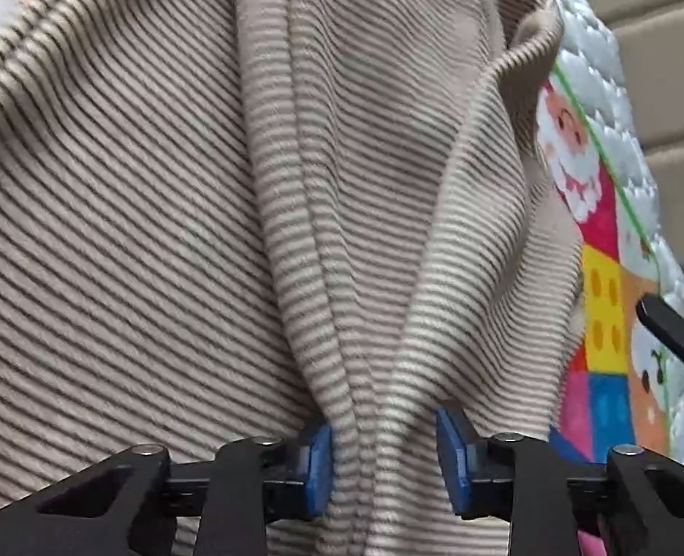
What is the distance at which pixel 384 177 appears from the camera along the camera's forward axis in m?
0.18

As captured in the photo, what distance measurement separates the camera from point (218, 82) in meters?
0.15

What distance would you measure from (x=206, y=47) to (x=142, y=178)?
1.94 inches

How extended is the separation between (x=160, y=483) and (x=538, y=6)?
261mm

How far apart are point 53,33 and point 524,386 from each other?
0.20 meters

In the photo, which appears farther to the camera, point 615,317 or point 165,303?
point 615,317

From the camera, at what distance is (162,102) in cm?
14.1

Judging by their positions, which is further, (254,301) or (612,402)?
(612,402)

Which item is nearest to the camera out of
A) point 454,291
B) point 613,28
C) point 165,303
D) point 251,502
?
point 251,502

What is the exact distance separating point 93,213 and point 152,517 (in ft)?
0.25

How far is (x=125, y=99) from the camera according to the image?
13.2 cm

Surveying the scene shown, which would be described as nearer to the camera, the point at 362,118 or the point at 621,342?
the point at 362,118

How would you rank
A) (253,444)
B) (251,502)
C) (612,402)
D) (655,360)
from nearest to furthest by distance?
(251,502) < (253,444) < (612,402) < (655,360)

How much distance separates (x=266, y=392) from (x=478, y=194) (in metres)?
0.10

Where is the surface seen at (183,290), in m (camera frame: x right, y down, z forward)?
(-0.041, 0.003, 0.138)

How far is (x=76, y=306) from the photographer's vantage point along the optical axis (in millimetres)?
117

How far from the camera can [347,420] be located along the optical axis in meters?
0.14

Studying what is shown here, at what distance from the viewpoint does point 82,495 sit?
0.08m

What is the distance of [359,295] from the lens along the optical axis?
0.543ft

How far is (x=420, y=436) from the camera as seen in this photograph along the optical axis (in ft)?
0.50

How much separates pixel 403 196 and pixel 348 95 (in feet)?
0.13

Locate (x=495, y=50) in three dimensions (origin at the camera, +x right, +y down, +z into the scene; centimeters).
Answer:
(7.0, -10.7, 23.4)

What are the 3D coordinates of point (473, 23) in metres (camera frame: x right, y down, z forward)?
(0.057, -0.115, 0.222)
